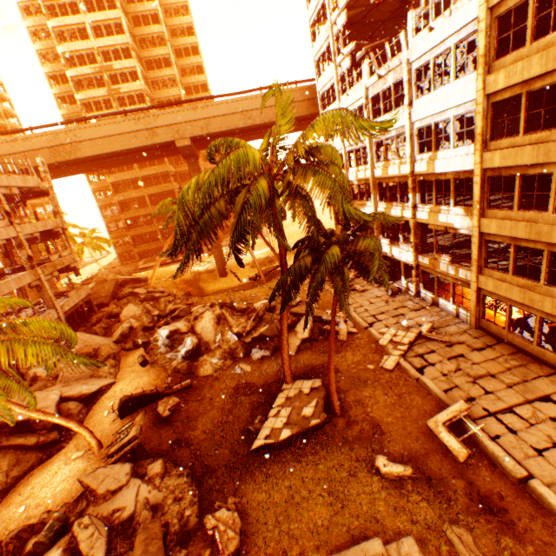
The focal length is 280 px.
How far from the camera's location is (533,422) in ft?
33.3

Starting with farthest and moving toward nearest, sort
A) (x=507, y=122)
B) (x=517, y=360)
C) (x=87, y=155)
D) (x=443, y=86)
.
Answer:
1. (x=87, y=155)
2. (x=507, y=122)
3. (x=443, y=86)
4. (x=517, y=360)

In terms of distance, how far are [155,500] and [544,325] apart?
19.1 metres

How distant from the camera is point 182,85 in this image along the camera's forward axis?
52.0 metres

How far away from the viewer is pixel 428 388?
1252 cm

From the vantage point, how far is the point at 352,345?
1677cm

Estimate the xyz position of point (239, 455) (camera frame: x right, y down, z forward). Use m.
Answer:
(-1.60, 7.36, 11.52)

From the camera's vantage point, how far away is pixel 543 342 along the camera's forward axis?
13250 millimetres

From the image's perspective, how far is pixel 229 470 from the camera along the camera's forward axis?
1100 cm

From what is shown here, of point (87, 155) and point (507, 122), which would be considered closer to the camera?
point (507, 122)

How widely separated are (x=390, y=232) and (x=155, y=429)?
24.4 m

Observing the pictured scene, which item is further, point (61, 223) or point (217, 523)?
point (61, 223)

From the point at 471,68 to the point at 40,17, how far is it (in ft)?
196

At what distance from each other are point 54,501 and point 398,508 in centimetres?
1274

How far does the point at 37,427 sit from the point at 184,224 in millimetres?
12191

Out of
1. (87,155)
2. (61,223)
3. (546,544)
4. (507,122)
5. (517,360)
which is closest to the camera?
(546,544)

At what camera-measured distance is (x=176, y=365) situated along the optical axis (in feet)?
57.1

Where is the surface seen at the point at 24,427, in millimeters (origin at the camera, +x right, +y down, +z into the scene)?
(-11807, 6987, 12961)

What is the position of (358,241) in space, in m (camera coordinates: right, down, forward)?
(2.56, -1.18, 8.86)

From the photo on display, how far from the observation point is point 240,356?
17203mm

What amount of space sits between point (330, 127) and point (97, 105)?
54969mm

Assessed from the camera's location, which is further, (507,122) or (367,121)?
(507,122)

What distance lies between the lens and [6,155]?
28.1 m
